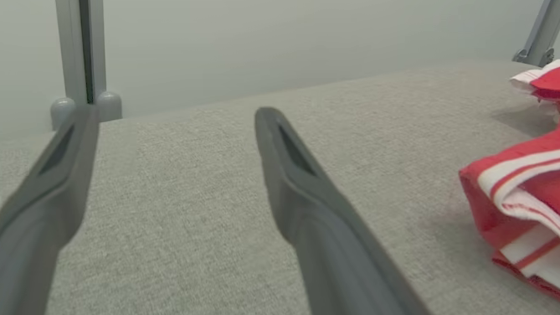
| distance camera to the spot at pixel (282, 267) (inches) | 9.2 |
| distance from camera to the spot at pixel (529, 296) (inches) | 9.8 |
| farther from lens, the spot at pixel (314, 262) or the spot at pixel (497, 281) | spot at pixel (497, 281) |
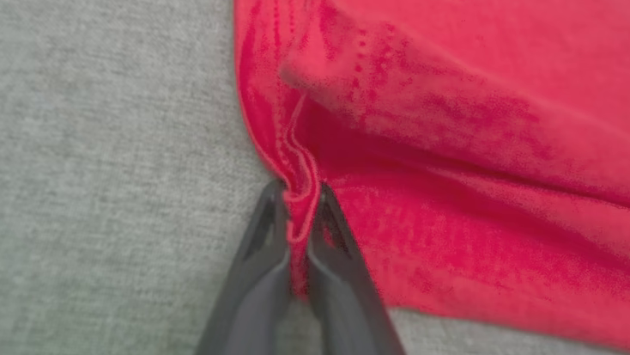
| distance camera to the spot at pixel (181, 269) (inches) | 3.5 |
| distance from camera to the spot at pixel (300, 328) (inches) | 3.5 |
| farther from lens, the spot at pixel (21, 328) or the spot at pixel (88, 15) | spot at pixel (88, 15) |
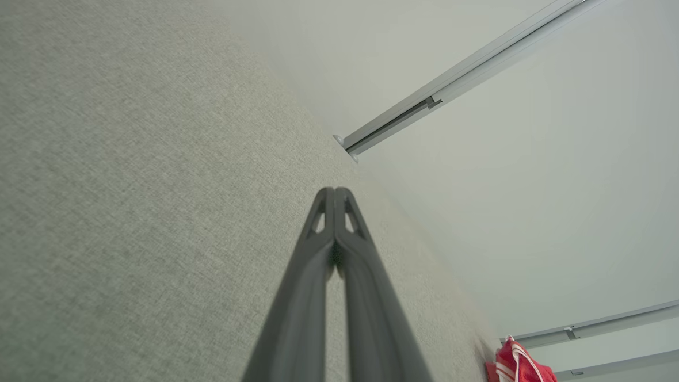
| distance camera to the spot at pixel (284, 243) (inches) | 9.7 |
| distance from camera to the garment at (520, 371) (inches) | 17.1 |
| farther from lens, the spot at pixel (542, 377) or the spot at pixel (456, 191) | spot at pixel (456, 191) |
